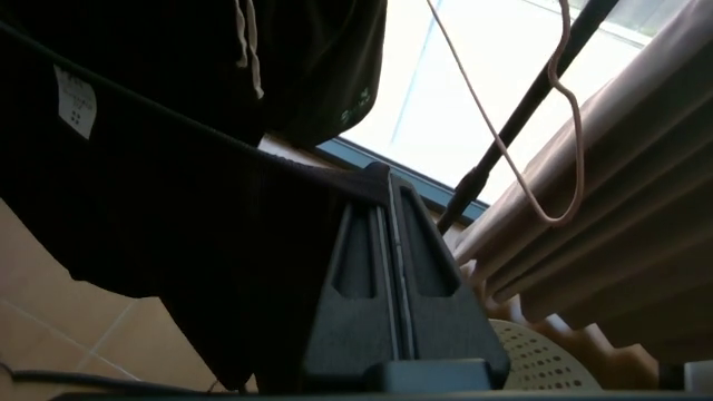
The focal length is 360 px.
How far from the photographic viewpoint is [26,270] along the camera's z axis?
113.9cm

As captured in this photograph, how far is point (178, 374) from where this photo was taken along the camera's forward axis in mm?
1050

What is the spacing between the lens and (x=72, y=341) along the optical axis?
1060mm

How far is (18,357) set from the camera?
40.06 inches

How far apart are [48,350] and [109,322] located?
6.32 inches

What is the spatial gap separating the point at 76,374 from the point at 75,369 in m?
0.017

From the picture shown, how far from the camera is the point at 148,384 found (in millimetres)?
1035

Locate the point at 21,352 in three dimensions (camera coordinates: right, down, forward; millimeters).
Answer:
(-950, 431, 1025)

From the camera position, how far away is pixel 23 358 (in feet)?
3.340

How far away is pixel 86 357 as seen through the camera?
3.429 feet

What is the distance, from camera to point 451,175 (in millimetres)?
1507

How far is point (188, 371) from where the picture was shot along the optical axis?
1.061 meters

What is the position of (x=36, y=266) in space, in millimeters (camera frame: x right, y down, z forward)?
(-1019, 207, 1148)

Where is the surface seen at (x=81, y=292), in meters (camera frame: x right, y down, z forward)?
(-0.860, 0.286, 1.133)
